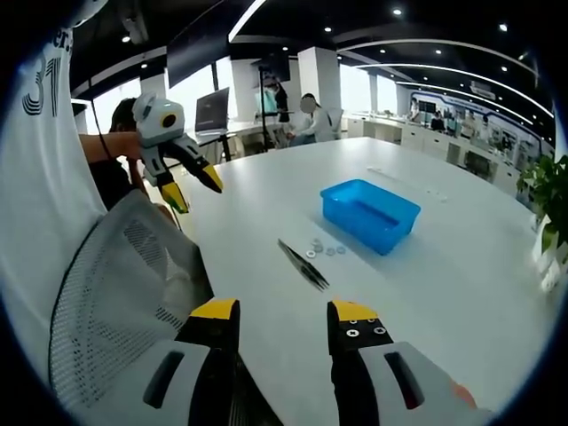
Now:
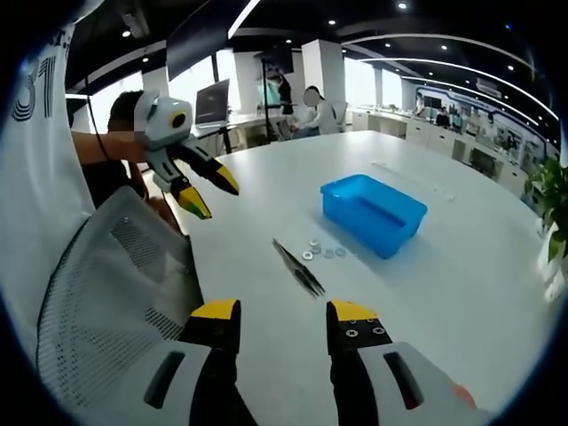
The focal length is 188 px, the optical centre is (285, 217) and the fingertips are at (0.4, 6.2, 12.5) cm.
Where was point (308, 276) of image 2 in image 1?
[313, 272]
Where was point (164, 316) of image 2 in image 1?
[175, 312]
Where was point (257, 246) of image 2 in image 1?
[262, 246]
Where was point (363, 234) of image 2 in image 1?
[361, 234]
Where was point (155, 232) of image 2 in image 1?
[164, 233]
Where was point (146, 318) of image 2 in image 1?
[158, 314]
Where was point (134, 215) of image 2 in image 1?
[144, 216]
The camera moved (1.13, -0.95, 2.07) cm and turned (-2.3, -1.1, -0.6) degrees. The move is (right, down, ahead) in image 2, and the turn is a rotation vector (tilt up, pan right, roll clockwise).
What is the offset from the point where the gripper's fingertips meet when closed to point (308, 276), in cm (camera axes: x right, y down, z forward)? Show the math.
Match in image 1: (313, 272)
Lens distortion: small
With the camera's turn undone = (313, 272) rotated by (2.3, 1.1, 0.6) degrees = (316, 264)
Disparity in y = 264 - 276 = -12 px
Pixels from centre = 264 - 217 = 47 px
Depth = (focal length * move down - pixels from centre * move ahead) / disparity = (188 * (-0.95) - 47 * 2.07) / (-12) = (-178.6 - 97.29) / (-12) = -275.89 / (-12) = 23.0 cm
Right of the camera ~ 2.8 cm
Down from the camera ~ 7.5 cm
From the fingertips = (right, down, depth) - fingertips = (2.8, 7.5, 23.0) - (0.4, 6.2, 12.5) = (2.4, 1.3, 10.5) cm
Would the fingertips close on that exact spot? no
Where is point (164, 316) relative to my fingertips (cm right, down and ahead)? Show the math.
Match in image 1: (175, 312)
Lens distortion: too large to triangulate
Depth by eye ~ 17.1 cm
Right of the camera ~ -14.8 cm
Down from the camera ~ 12.1 cm
From the fingertips = (right, down, depth) - fingertips = (-14.8, 12.1, 17.1) - (0.4, 6.2, 12.5) = (-15.2, 5.9, 4.6) cm
Would the fingertips close on that exact spot? no
